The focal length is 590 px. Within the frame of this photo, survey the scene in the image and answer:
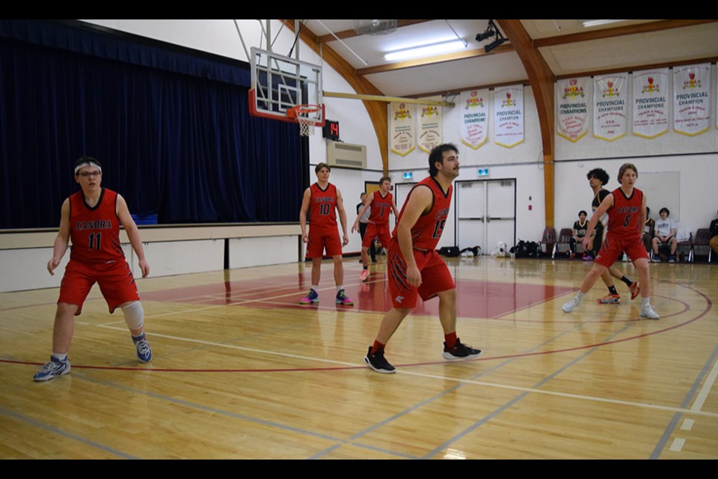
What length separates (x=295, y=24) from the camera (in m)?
15.1

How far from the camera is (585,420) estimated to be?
11.6ft

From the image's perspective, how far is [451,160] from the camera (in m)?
4.62

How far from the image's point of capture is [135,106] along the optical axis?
13.4 metres

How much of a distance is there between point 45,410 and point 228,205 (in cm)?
1182

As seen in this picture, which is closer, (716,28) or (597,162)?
(716,28)

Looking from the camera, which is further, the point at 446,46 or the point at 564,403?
the point at 446,46

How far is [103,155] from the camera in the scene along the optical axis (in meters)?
12.7

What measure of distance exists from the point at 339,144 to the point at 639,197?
1273cm

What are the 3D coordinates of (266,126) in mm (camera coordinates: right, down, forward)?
(-2573, -3156, 16516)

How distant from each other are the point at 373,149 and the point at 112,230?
16.4 meters

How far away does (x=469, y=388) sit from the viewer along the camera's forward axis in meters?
4.28

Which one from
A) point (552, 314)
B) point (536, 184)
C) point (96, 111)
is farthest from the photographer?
point (536, 184)

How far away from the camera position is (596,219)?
22.6ft

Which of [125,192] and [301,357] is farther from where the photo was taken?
[125,192]

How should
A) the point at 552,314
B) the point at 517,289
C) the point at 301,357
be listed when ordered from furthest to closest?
the point at 517,289 > the point at 552,314 > the point at 301,357

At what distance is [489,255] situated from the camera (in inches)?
760

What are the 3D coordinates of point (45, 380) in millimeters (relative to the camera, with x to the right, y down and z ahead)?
(-2435, 1094, 4602)

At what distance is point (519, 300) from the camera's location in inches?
340

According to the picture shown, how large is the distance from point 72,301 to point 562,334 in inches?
181

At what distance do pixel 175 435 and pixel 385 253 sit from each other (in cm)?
1505

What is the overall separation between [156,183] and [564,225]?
11.8m

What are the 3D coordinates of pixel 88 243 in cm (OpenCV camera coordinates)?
(-221, 3, 484)
